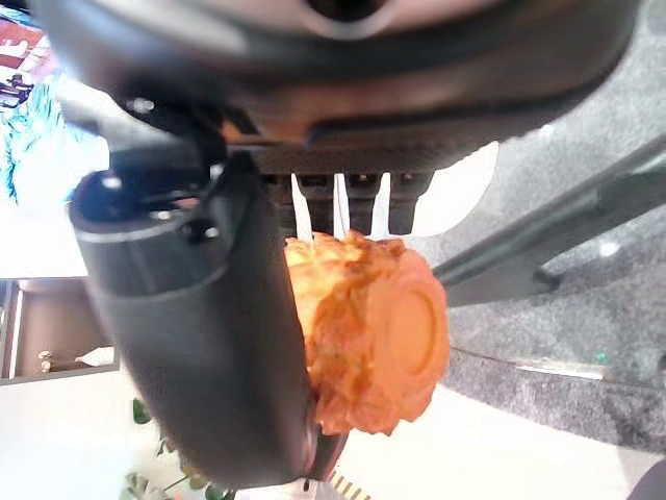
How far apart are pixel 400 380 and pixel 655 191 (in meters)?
0.287

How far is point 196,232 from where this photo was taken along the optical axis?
1.98 inches

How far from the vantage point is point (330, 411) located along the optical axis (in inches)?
4.08

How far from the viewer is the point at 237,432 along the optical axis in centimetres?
6.6

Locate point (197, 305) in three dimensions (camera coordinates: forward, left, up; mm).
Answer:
(54, 23, -8)

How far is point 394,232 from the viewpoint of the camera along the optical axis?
143 millimetres

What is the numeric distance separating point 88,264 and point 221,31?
0.132ft

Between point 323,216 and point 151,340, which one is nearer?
point 151,340

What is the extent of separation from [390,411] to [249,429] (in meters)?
0.059

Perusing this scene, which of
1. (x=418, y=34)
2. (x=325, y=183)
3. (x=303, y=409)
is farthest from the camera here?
(x=325, y=183)

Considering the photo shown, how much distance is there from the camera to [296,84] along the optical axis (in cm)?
4.8

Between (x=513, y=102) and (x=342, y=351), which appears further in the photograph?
(x=342, y=351)

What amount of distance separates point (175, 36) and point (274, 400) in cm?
6.7

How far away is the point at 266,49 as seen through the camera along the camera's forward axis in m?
0.043

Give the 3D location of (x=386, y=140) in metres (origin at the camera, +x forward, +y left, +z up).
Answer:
(0.062, -0.011, 0.023)

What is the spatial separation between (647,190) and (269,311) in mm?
334

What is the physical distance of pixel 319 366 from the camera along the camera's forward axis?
0.351 ft

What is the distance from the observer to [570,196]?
0.298 m

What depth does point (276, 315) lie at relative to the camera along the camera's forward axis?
0.212 feet

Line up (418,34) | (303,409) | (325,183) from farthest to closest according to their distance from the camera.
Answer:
(325,183)
(303,409)
(418,34)

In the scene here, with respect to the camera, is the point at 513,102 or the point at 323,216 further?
the point at 323,216

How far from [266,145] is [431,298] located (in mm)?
92

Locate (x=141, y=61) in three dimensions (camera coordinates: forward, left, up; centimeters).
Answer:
(4.5, 2.7, 2.8)
